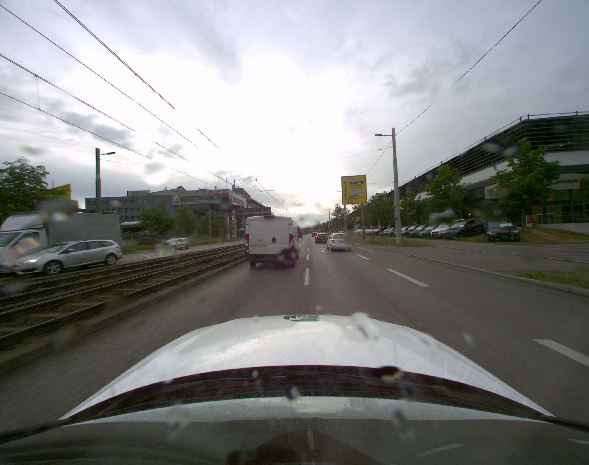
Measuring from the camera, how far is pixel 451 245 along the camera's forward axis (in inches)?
648

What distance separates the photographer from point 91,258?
36.7ft

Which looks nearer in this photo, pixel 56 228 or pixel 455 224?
pixel 56 228

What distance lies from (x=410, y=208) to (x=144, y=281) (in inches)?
1534

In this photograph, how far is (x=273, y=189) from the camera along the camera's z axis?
2216 cm

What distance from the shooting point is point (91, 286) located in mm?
6531

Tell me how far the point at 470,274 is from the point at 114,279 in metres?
12.2

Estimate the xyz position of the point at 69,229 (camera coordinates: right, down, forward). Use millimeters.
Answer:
(-13322, -89, 12828)

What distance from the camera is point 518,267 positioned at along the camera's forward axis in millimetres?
8018

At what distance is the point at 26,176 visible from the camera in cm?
1851

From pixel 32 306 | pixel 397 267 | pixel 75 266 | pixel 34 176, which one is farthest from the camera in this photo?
pixel 34 176

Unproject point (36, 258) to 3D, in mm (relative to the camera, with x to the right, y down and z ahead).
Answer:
(-11209, 1160, 9407)

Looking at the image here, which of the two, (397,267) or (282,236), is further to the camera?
(397,267)

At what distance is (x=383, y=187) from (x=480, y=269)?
70.7 feet

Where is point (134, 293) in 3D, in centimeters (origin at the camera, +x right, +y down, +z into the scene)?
(-406, 152, 544)

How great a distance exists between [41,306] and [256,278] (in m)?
4.89

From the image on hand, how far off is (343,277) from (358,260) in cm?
442

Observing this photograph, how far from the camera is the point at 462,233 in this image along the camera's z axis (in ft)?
68.0

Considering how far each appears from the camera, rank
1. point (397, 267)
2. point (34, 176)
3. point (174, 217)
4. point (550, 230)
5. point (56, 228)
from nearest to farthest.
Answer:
point (397, 267), point (56, 228), point (550, 230), point (34, 176), point (174, 217)

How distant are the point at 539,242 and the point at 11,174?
129 feet

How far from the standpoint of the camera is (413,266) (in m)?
9.44

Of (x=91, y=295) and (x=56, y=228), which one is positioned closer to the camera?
(x=91, y=295)

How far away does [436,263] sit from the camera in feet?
33.9
